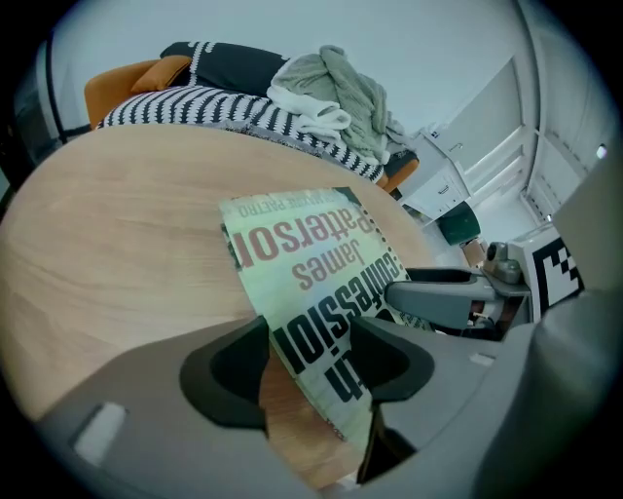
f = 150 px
What's the camera depth reading for the book seen at (311, 253)?
Answer: 12.2 centimeters
What's the camera depth reading for point (238, 368)?
Answer: 5.7 centimeters
What's the camera depth reading for point (370, 192)?
Answer: 31.2 centimeters
What's the camera depth reading for point (314, 302)?
Answer: 10.4 centimeters
